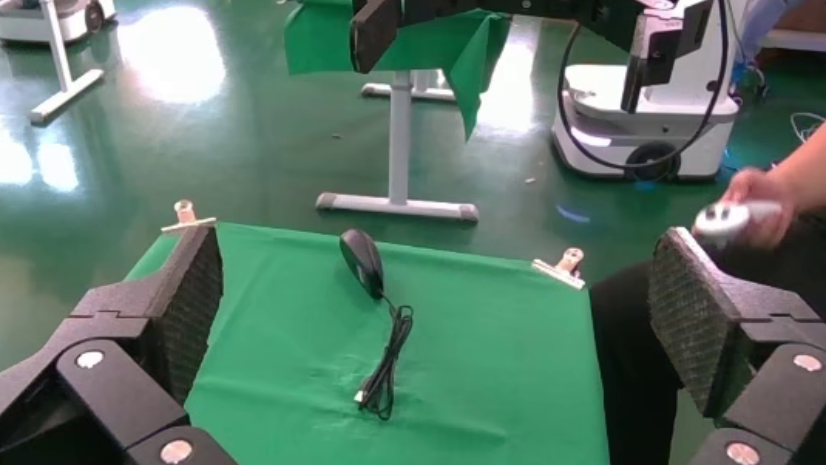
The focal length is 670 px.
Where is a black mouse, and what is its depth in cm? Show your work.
Position in the image: (358, 251)
Edges: (349, 230), (382, 296)
Apparent size = √((382 − 349)² + (296 − 230)²) = 74 px
Actual size ≈ 9.9 cm
Depth = focal length × actual size ÷ apparent size = 670 × 9.9 ÷ 74 = 89.6 cm
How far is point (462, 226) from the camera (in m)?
2.35
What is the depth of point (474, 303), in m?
0.85
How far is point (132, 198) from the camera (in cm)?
260.8
